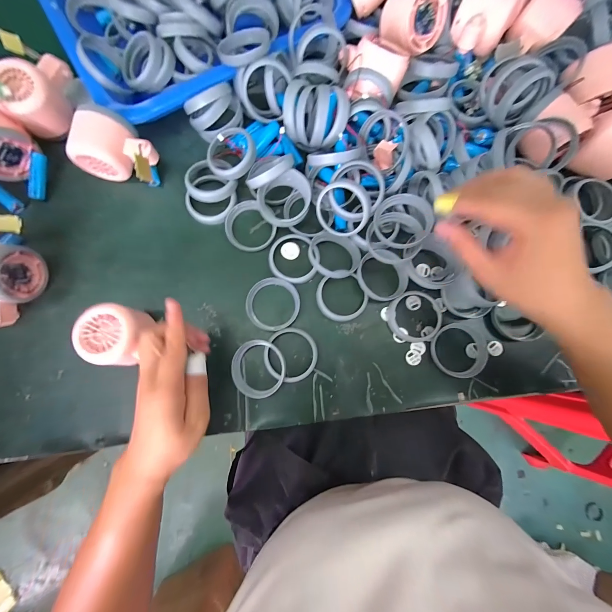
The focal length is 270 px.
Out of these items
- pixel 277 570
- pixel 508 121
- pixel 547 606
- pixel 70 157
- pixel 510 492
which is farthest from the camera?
pixel 510 492

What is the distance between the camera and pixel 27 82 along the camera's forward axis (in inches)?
11.27

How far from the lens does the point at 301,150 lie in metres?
0.337

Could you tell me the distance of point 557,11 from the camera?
0.305 metres

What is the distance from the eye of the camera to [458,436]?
1.077 feet

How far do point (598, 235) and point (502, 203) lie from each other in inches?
9.09

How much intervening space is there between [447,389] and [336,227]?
8.63 inches

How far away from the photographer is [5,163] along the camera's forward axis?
0.300m

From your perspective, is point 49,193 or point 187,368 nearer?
point 187,368

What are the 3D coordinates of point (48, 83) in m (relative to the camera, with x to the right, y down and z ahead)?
(-0.284, -0.246, 0.300)

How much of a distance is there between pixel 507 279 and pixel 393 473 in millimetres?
258

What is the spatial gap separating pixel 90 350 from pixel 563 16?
0.611 meters

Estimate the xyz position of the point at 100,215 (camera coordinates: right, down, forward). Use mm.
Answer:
(-244, -107, 322)

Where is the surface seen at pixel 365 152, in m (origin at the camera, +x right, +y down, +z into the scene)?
(0.068, -0.176, 0.312)

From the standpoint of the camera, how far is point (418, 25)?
307 mm

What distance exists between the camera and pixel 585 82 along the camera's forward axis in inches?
11.94

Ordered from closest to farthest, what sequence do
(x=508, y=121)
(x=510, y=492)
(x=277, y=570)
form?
(x=277, y=570), (x=508, y=121), (x=510, y=492)

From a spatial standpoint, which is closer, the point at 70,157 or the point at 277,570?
the point at 277,570

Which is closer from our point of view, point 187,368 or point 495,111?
point 187,368

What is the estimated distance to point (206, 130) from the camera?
319 millimetres

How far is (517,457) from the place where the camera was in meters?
1.014

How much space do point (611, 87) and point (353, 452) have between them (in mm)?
506

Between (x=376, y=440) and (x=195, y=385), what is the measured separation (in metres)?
0.235
